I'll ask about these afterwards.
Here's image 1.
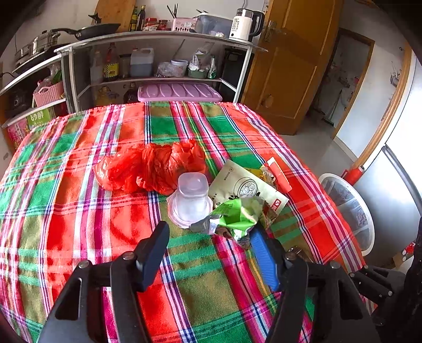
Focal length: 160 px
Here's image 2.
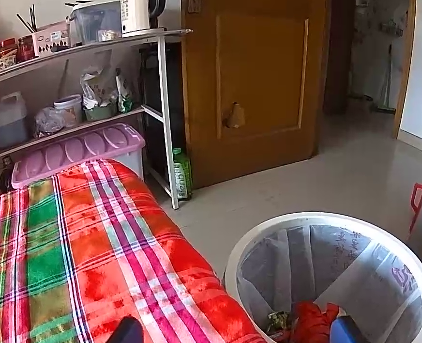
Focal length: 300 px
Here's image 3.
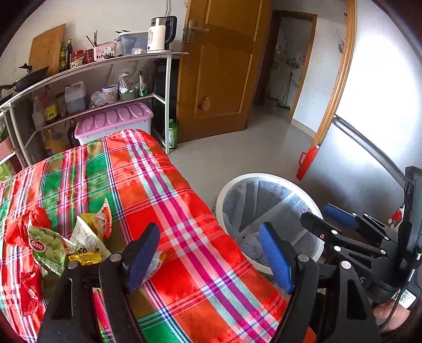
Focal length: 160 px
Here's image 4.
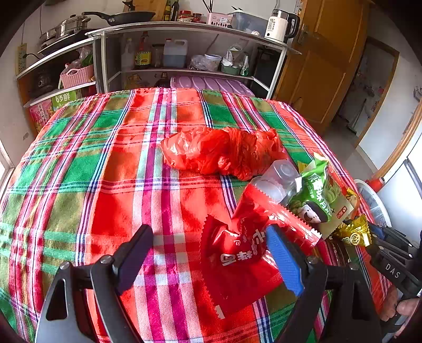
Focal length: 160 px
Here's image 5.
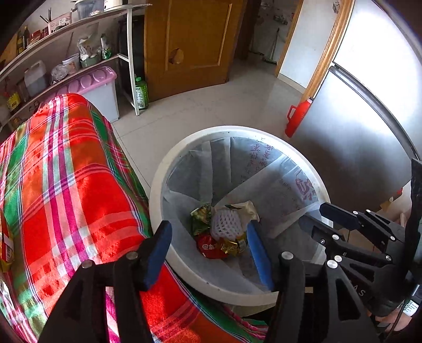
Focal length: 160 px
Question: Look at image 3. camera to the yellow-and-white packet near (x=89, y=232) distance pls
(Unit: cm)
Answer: ~14.0 centimeters.

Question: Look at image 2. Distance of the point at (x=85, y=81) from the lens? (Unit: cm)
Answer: ~106.2 centimeters.

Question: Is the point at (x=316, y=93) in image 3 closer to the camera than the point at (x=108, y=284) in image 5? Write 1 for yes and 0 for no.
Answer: 0

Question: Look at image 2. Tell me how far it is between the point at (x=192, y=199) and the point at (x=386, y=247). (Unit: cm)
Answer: ~103.0 centimeters.

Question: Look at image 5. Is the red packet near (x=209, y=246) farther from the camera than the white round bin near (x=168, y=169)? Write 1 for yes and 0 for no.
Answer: 1

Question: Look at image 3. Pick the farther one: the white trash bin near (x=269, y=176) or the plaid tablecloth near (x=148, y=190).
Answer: The white trash bin.

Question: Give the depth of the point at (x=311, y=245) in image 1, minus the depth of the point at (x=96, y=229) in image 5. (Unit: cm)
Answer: 6.2 centimeters.

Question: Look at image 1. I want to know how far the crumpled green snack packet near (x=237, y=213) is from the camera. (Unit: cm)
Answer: ~10.1 centimeters.

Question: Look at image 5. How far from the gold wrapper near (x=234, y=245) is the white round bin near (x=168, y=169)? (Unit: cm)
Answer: ~18.5 centimeters.

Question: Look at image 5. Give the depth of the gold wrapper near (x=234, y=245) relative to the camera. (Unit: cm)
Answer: ~27.8 centimeters.

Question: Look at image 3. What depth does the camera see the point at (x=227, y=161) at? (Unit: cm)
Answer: ~119.3 centimeters.

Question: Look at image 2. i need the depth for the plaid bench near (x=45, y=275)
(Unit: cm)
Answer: ~23.7 centimeters.

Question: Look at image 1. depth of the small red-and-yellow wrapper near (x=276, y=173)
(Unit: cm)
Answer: ~19.2 centimeters.

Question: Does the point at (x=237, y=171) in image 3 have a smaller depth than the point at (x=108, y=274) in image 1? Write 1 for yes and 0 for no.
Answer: 0

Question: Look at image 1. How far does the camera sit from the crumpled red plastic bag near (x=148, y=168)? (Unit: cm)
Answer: ~13.2 centimeters.

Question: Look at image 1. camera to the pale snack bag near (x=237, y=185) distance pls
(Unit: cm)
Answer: ~17.3 centimeters.

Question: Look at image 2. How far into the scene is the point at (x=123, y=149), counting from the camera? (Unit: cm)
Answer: ~105.2 centimeters.

